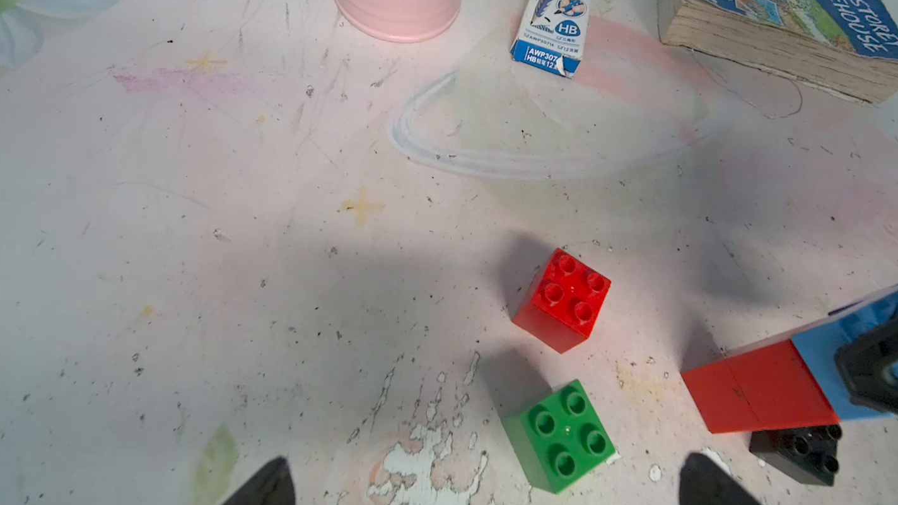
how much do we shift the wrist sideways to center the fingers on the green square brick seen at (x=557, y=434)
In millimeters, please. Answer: The left/right displacement of the green square brick seen at (x=557, y=434) relative to the tool tip is 30 millimeters right.
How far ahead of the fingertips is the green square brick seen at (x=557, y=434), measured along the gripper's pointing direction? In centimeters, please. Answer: Looking down the gripper's axis, the fingertips are behind the green square brick seen at (x=557, y=434) by 6.0 centimeters.
